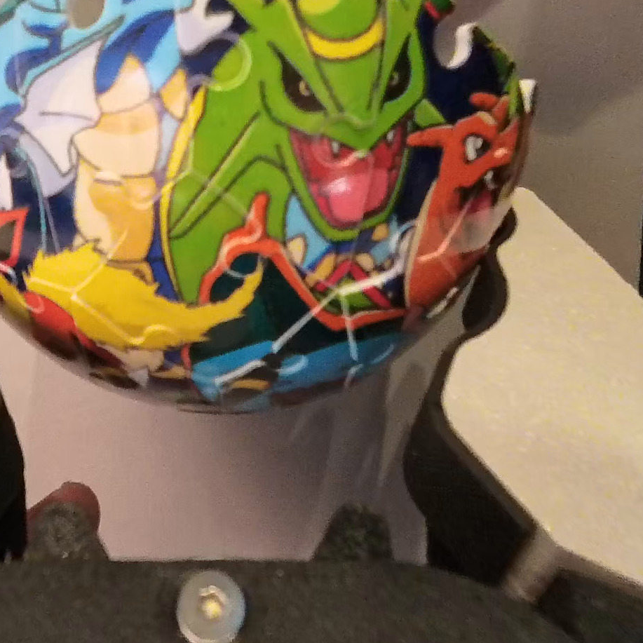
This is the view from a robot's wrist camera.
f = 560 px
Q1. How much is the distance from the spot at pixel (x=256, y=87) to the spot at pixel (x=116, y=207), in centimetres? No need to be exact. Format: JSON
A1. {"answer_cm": 2}

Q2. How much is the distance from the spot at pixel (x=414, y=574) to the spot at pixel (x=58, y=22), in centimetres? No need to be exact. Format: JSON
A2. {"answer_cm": 7}

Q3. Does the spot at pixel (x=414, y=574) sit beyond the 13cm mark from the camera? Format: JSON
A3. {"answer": false}

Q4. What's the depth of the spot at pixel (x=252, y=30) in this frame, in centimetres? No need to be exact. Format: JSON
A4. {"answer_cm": 6}

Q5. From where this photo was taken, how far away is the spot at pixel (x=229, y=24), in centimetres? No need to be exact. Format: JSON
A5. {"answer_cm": 6}

